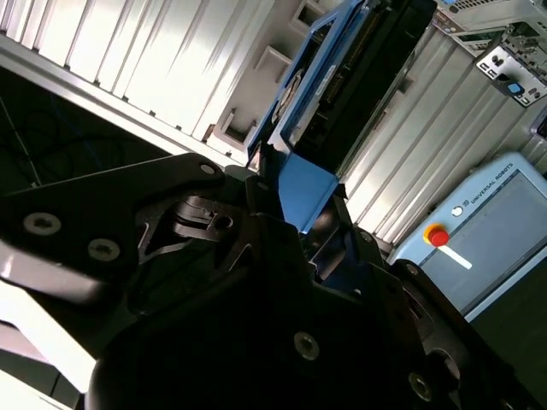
<question>Is the camera closer to the spot at [175, 164] than to the spot at [337, 221]? Return a boolean.</question>
<answer>True</answer>
<question>What's the as-the-crow-flies distance from the spot at [499, 60] to the spot at [248, 244]? Measure in centimeters. Round it.</question>
<answer>39 centimetres.</answer>
<question>I'd like to know the distance between the spot at [60, 58] and the spot at [432, 308]. Measure in centimeters. Round it.</question>
<answer>51 centimetres.</answer>
<question>What's the distance from my viewpoint to the spot at [499, 60]? Measure in centimeters. Round it.</question>
<answer>35 centimetres.</answer>
